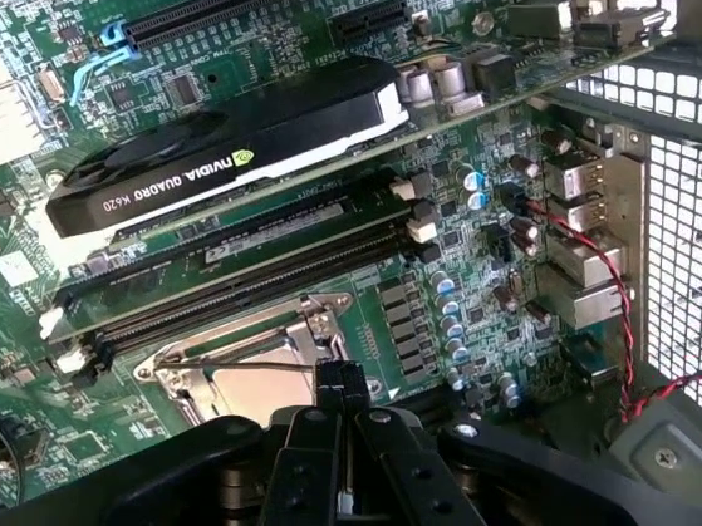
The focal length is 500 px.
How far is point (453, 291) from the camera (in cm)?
22.7
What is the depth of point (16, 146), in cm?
15.9
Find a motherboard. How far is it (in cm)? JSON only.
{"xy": [55, 42], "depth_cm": 15.8}
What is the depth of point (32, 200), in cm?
17.9
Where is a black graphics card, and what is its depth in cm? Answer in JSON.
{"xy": [295, 123], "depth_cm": 11.1}
